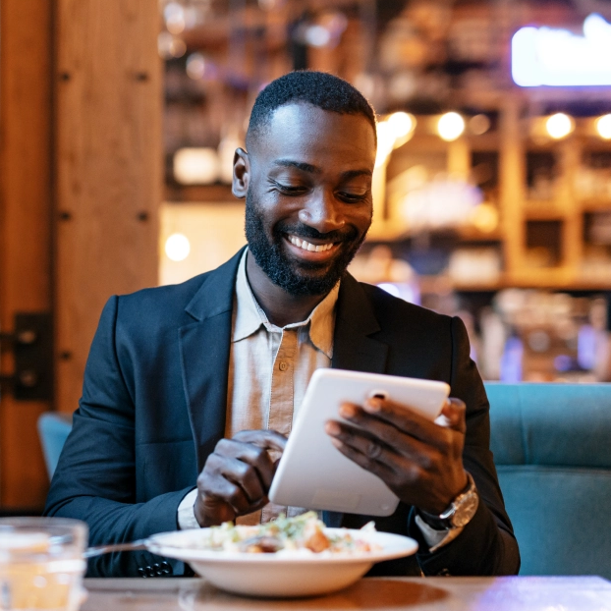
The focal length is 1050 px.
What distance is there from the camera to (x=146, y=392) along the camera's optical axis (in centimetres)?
161

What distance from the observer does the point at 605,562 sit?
1894 millimetres

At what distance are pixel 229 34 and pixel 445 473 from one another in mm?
5293

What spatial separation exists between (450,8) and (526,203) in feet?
4.10

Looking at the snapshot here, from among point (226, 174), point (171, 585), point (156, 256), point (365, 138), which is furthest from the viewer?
point (226, 174)

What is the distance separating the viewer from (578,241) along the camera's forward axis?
6.36m

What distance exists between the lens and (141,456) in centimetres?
158

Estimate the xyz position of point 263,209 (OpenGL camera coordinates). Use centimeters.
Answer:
(-6, 15, -162)

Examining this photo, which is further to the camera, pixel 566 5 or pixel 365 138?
pixel 566 5

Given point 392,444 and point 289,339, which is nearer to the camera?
point 392,444

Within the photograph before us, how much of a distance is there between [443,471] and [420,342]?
50 cm

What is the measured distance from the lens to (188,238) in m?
6.49

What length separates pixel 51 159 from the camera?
3148 mm

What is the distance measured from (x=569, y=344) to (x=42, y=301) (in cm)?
366

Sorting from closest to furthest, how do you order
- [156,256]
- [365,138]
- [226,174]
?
1. [365,138]
2. [156,256]
3. [226,174]

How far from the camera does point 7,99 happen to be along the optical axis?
3.15 meters

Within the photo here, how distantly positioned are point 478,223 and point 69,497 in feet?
16.3

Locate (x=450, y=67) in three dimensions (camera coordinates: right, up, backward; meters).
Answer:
(0.87, 1.43, -6.32)

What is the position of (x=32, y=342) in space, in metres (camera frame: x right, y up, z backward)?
(-0.82, -0.11, -3.11)

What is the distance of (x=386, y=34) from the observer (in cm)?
620

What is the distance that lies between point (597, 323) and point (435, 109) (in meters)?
1.55

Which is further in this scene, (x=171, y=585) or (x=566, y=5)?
(x=566, y=5)

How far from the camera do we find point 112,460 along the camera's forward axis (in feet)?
5.23
